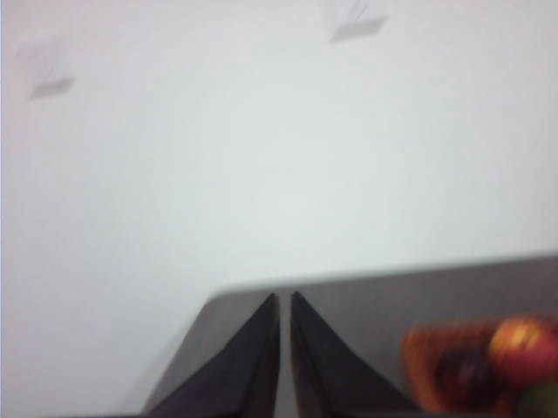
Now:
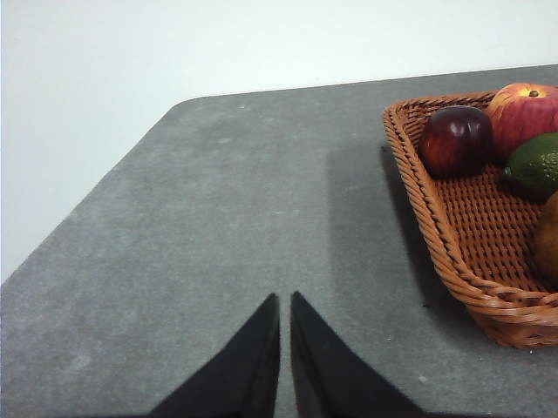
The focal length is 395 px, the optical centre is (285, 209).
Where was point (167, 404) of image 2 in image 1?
on the gripper
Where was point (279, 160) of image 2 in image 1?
hidden
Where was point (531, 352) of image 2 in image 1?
out of view
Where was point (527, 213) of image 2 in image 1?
out of view
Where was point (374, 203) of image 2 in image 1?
out of view
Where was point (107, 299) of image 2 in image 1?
out of view
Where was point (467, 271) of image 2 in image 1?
out of view
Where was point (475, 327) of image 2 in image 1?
out of view
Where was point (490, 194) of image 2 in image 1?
out of view
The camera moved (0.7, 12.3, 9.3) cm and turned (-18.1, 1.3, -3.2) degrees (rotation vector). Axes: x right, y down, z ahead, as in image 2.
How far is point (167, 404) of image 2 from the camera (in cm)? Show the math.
Same point in image 1: it moves with the camera, so can't triangulate
Depth ≈ 7.0 cm
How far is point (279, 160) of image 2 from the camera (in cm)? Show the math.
Same point in image 1: hidden, so can't triangulate
Depth ≈ 48.0 cm
